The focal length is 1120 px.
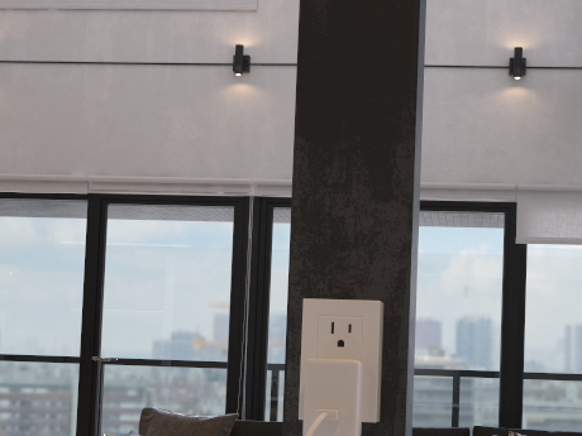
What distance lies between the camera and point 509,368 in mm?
6647

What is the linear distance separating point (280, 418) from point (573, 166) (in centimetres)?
236

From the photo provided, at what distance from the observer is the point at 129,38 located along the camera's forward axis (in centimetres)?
729

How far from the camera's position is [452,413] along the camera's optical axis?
22.0 feet

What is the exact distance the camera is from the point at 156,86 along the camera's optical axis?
7215 millimetres

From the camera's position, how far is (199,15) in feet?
23.7

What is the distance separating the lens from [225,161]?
7.07m

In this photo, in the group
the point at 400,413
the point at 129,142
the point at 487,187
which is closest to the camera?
the point at 400,413

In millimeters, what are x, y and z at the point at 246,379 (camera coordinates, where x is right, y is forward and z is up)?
(-276, 6880, -995)

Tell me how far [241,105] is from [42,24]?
139cm

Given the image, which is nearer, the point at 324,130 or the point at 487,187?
the point at 324,130

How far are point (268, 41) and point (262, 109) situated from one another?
1.42 feet

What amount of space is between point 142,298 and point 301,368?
20.8 ft

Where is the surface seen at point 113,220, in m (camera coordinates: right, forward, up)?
(-1.12, 7.22, -0.02)

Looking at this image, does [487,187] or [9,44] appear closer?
[487,187]

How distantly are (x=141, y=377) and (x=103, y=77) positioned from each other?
1902 millimetres

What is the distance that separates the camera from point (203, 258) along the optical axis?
709cm

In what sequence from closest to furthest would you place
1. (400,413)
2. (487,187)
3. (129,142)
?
(400,413) → (487,187) → (129,142)

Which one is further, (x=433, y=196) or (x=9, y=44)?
(x=9, y=44)

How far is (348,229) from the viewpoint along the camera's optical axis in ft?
3.00

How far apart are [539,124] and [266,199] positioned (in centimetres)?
174

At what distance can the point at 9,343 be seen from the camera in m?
7.20

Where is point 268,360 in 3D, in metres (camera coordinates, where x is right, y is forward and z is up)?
(-0.14, 6.93, -0.88)
